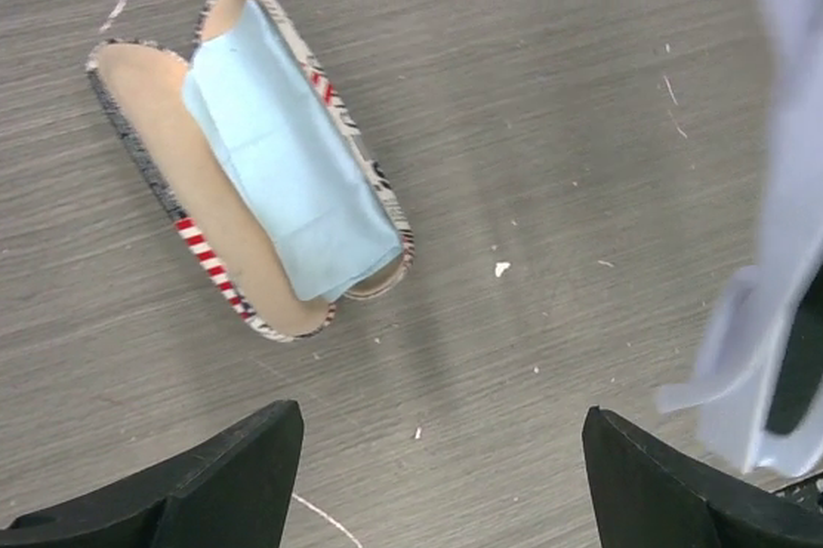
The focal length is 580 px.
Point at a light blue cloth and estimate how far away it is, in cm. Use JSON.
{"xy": [276, 141], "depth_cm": 29.4}
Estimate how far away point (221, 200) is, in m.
0.294
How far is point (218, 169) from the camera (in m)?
0.301
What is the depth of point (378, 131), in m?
0.320
